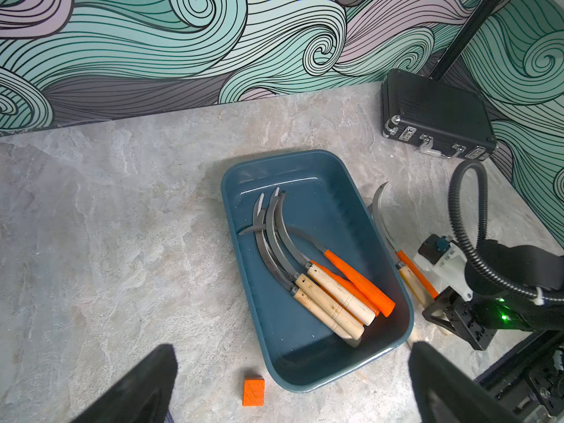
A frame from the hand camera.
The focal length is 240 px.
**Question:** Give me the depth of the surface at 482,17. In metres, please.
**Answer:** 0.627 m

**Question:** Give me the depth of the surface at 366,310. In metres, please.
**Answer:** 0.392 m

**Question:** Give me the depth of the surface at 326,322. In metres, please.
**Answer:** 0.397 m

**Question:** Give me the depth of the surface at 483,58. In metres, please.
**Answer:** 0.658 m

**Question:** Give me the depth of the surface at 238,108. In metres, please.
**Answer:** 0.578 m

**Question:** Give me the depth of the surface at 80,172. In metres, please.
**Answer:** 0.458 m

